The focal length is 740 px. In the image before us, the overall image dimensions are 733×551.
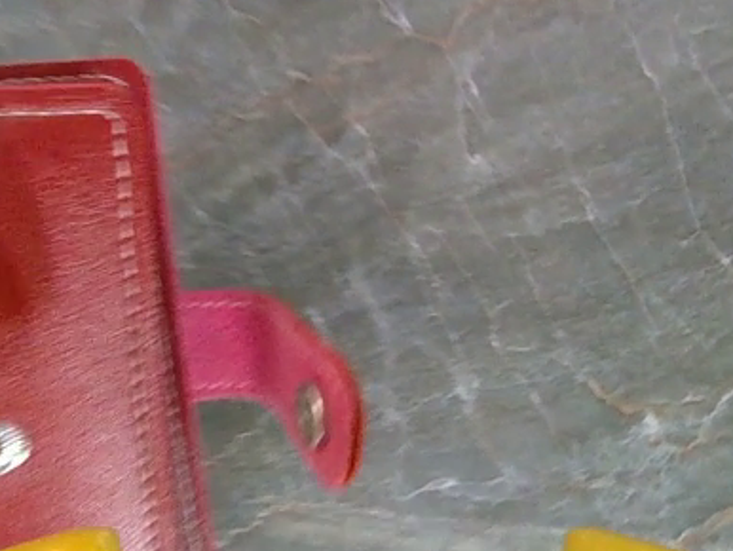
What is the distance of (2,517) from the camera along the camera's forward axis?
11.3 centimetres

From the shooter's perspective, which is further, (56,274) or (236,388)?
(236,388)

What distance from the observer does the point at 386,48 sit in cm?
15.0

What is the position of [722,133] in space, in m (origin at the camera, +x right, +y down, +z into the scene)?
(0.061, -0.024, 0.130)

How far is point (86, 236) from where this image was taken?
10.7cm

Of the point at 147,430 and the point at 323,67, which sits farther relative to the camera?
the point at 323,67

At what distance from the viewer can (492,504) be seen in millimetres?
154

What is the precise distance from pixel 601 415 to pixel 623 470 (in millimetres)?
11

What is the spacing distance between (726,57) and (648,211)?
0.03 m

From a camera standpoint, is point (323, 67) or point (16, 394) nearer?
point (16, 394)

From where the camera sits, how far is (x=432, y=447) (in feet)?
0.52

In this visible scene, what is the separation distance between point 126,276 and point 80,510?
39 mm

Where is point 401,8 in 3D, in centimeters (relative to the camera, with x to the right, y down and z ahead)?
(0.7, -5.3, 14.8)

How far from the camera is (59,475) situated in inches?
4.50

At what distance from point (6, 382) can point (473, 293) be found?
87mm

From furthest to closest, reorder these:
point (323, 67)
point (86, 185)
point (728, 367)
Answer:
1. point (323, 67)
2. point (728, 367)
3. point (86, 185)

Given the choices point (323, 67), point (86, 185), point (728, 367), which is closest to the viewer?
point (86, 185)

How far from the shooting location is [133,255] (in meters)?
0.11

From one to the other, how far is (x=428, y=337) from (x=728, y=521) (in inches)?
2.56

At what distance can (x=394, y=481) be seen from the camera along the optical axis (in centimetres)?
16.2

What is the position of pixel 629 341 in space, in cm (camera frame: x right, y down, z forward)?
(4.9, 1.2, 14.0)

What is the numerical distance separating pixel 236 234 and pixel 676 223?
92 millimetres

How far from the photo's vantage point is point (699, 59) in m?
0.13
